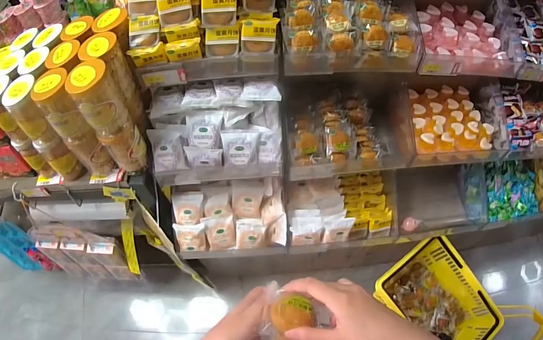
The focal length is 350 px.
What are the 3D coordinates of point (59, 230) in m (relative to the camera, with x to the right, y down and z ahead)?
(-0.656, 0.185, 0.919)

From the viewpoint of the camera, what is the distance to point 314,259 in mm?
1259

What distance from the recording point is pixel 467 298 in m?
0.98

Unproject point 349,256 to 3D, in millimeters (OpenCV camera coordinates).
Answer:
(303, 336, 1298)

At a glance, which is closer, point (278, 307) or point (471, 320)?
point (278, 307)

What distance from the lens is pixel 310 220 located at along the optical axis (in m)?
0.88

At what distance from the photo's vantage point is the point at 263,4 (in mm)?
622

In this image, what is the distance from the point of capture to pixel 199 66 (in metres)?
0.67

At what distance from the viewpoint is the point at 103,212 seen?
2.887 ft

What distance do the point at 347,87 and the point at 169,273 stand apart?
1.05 m

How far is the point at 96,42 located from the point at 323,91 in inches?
22.23

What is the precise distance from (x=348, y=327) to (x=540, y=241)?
179.1 centimetres

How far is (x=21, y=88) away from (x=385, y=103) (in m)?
0.87

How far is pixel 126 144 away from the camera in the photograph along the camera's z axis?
2.190ft

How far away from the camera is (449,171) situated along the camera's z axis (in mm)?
1014

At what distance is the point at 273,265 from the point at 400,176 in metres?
0.57

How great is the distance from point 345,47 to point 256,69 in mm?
189

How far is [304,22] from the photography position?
2.074ft

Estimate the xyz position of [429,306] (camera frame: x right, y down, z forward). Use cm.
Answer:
(54.5, 47.2, 104.7)
